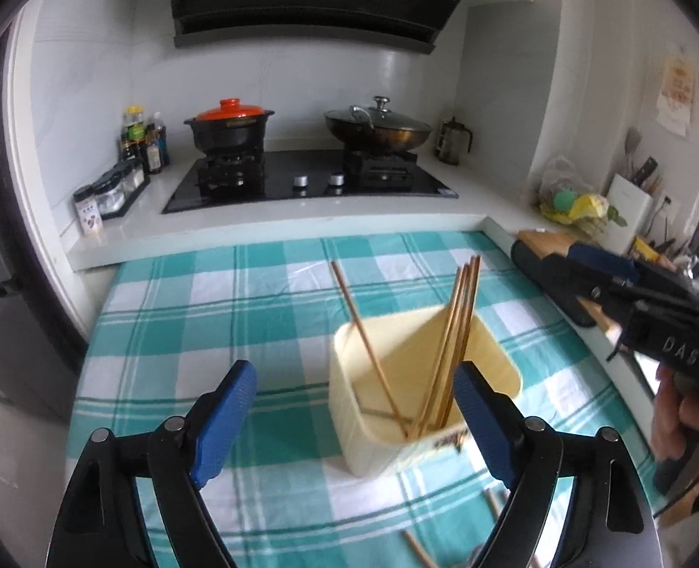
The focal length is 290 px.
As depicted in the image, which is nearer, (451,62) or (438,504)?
(438,504)

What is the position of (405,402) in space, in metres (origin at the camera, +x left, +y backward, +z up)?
(-0.070, -0.334, -0.147)

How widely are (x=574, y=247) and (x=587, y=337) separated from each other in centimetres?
39.7

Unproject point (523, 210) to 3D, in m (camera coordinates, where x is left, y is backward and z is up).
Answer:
(-0.533, -0.752, 0.228)

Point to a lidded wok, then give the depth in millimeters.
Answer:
(379,126), 638 millimeters

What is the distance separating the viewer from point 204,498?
21.6 centimetres

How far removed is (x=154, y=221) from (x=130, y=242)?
0.079 metres

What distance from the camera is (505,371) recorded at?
0.247m

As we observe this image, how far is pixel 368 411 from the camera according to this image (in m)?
0.324

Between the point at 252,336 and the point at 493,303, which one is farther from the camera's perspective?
the point at 493,303

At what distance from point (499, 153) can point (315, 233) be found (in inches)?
28.83

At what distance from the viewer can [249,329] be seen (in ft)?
1.333

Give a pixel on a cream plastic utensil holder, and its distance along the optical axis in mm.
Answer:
(416,389), 346 mm

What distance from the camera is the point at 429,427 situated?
290mm

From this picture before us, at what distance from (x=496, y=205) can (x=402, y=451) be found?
75.9 cm

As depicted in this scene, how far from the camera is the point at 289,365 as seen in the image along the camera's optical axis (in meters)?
0.368

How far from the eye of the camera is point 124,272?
46.4 cm

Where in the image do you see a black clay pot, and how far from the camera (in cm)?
(228,129), 59.5 cm

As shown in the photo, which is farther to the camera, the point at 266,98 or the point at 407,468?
the point at 266,98

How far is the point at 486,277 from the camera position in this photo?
559 mm

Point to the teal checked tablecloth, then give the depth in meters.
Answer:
[243,304], 0.442 meters
